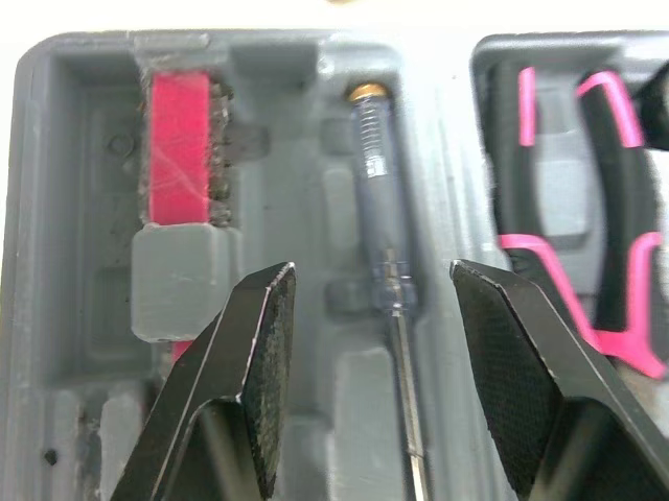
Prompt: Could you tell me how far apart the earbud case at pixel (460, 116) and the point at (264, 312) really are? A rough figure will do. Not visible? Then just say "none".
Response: none

Prompt: Where in the image can you see the grey screwdriver? Not visible? Then just say "none".
Response: (377, 210)

Prompt: The point at (120, 407) to the point at (166, 396), how far? A rough figure will do.
Response: 7 cm

